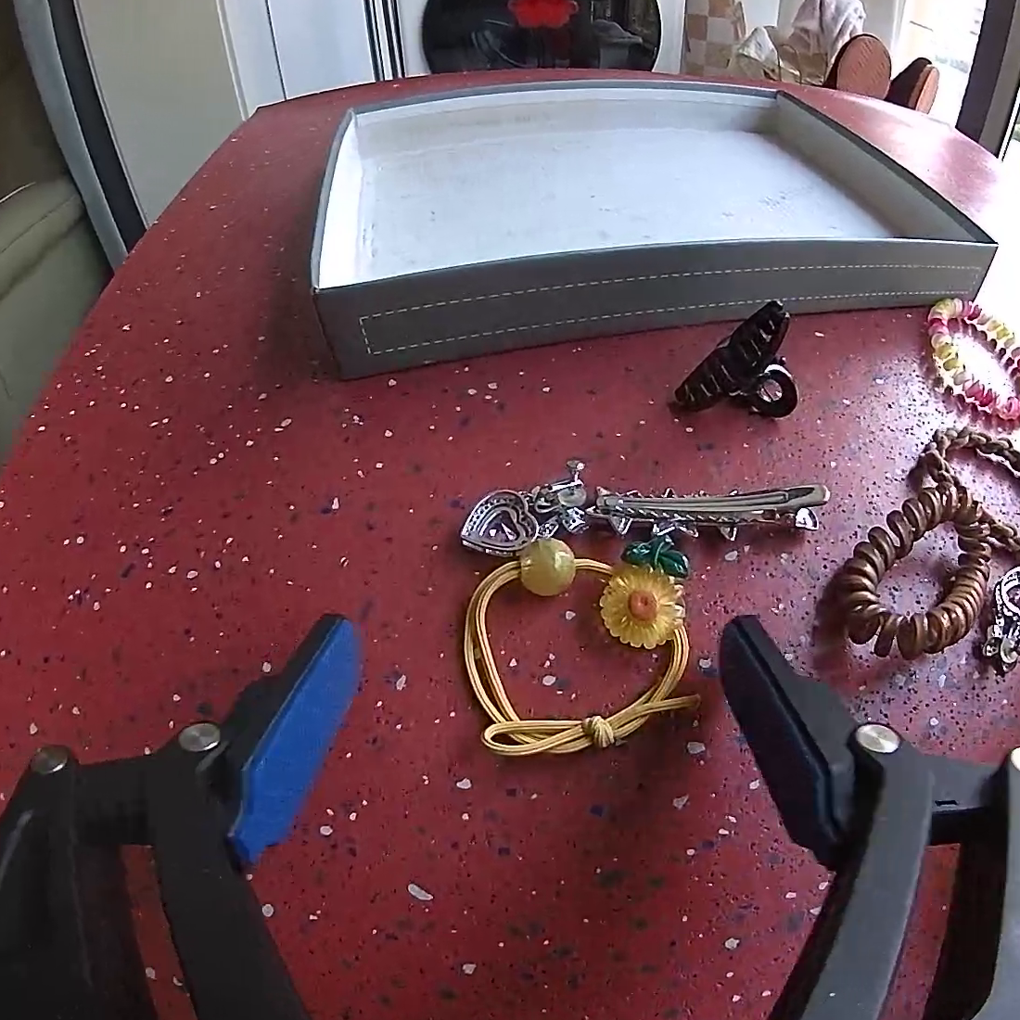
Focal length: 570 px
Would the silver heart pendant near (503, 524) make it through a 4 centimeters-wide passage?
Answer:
yes
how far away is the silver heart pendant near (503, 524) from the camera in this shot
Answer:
Estimated at 5.7 inches.
